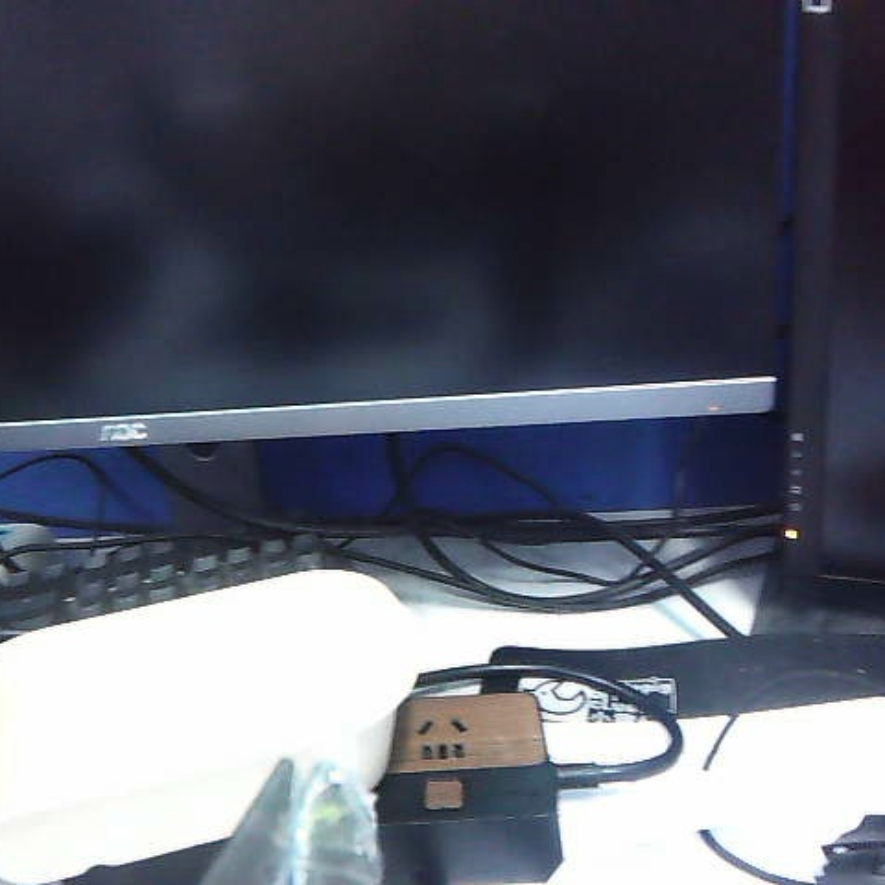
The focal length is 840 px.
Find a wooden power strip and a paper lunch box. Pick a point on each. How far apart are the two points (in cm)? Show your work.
Wooden power strip: at (467, 743), depth ≈ 34.0 cm
Paper lunch box: at (133, 740), depth ≈ 36.4 cm
Difference across the image ≈ 14.2 cm
Depth difference = 36.4 - 34.0 = 2.4 cm
Total distance = √(difference across the image² + depth difference²) = √(14.2² + 2.4²) = 14.4 cm
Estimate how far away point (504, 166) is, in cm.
35.8
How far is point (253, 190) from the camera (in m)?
0.376
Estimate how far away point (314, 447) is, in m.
0.577
